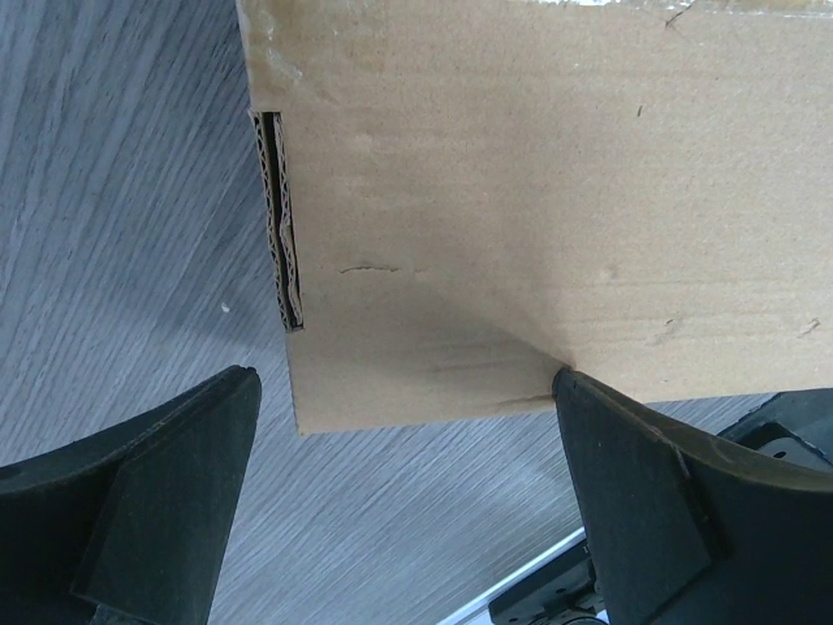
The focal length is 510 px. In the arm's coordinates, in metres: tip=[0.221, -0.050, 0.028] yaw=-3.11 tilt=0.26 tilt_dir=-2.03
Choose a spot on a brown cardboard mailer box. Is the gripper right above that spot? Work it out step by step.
Brown cardboard mailer box: pixel (518, 189)
Spot straight below the gripper: (406, 377)
Gap right in the image ≈ 0.023 m
Gap up in the image ≈ 0.061 m
Image right, in the arm's axes = (cos(yaw), sin(yaw)) = (cos(-3.11), sin(-3.11)) = (-1.000, -0.032)
Image up, in the arm's axes = (-sin(yaw), cos(yaw)) = (0.032, -1.000)
Move = gap right · image right + gap up · image up = 0.023 · (-1.000, -0.032) + 0.061 · (0.032, -1.000) = (-0.021, -0.062) m
New position = tip + move = (0.221, -0.050) + (-0.021, -0.062) = (0.200, -0.112) m
Length of the move = √((-0.021)² + (-0.062)²) = 0.065 m
Lined up (within 0.02 m)? 0.065 ≥ 0.02, so no
